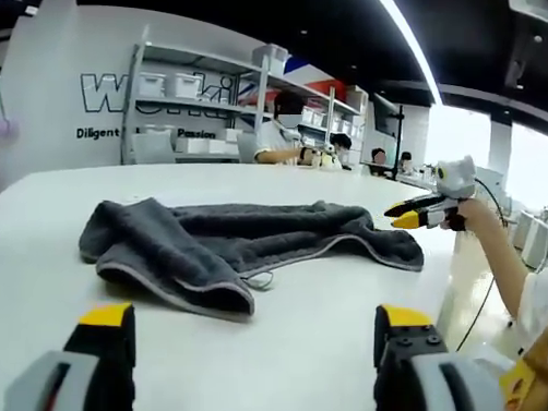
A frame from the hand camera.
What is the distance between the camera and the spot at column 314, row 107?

13.6 ft

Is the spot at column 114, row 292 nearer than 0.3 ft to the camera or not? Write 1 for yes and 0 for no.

0

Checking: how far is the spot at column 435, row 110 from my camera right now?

15.5 ft

